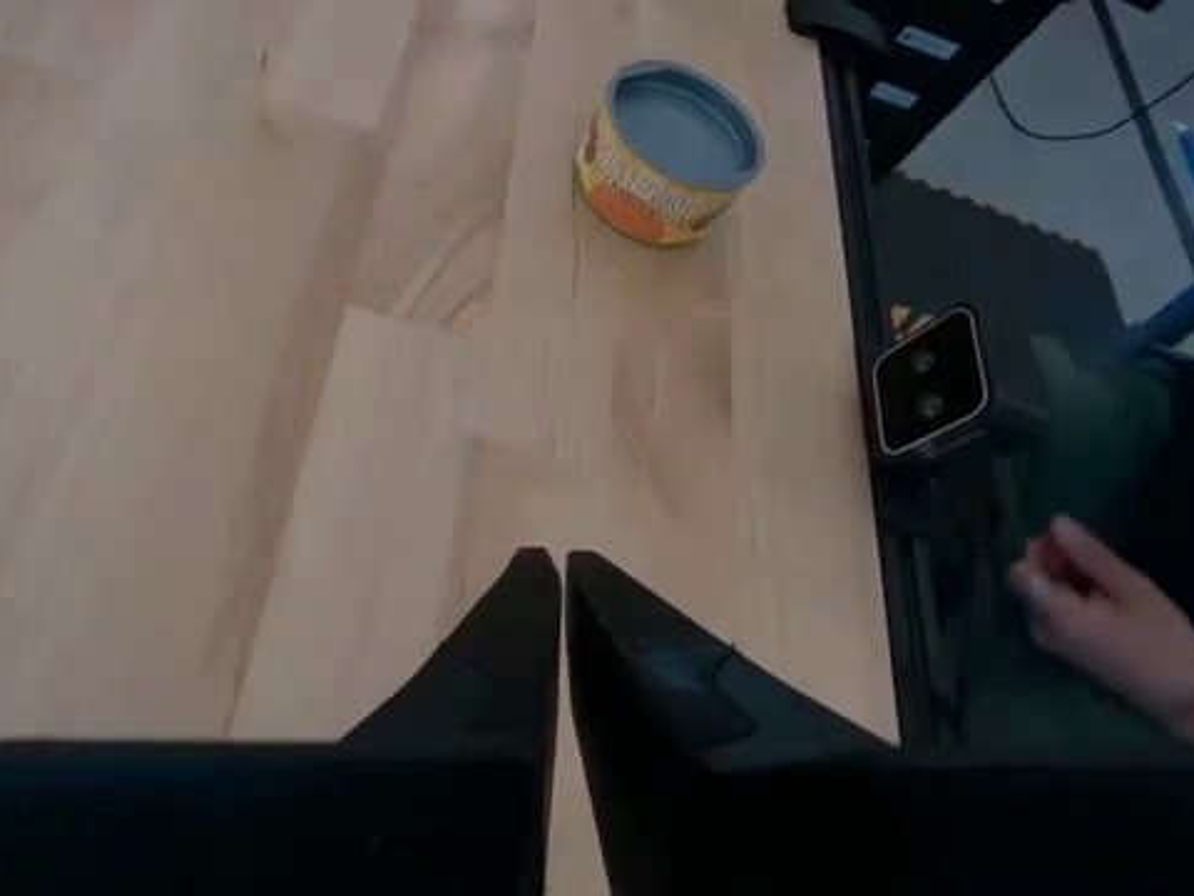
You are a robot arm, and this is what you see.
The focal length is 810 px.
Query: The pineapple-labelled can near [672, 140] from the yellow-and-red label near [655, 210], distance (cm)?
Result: 2.8 centimetres
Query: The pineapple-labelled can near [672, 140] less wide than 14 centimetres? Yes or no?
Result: yes
